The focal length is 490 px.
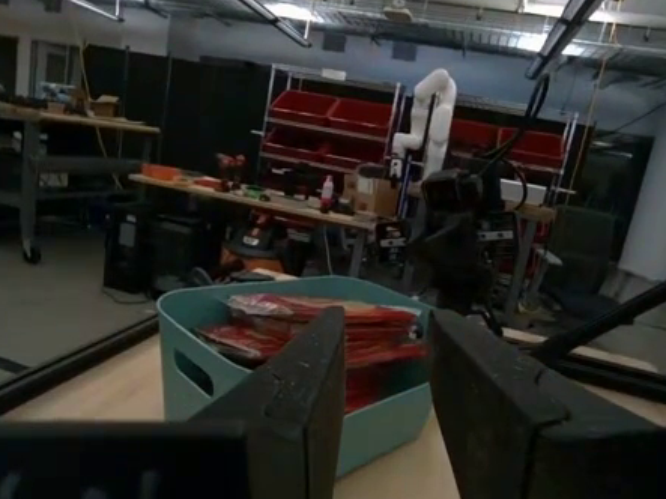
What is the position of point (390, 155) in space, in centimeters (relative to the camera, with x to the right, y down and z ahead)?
(33.7, -55.2, 285.0)

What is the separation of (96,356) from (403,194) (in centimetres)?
247.9

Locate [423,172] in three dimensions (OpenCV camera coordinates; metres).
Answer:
(0.502, -0.430, 2.686)

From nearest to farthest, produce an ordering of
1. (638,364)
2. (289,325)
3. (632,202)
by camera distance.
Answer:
1. (289,325)
2. (638,364)
3. (632,202)

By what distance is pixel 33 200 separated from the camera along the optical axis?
322.7 centimetres

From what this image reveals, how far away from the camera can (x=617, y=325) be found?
2.259 feet

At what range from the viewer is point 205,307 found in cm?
46.0

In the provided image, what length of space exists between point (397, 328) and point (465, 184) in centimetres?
24.3

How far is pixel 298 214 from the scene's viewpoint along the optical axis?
2875 mm

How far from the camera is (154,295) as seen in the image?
115.85 inches

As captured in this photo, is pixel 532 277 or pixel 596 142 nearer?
pixel 532 277

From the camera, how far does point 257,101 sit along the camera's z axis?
14.174 feet

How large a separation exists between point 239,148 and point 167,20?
1.796 m

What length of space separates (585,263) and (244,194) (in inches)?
97.96

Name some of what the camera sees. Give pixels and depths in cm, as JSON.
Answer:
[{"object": "basket", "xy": [200, 346], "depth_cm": 34.0}]

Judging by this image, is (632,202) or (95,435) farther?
(632,202)

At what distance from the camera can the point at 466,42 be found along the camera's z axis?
14.945 feet

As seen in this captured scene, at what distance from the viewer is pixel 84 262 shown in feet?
10.983
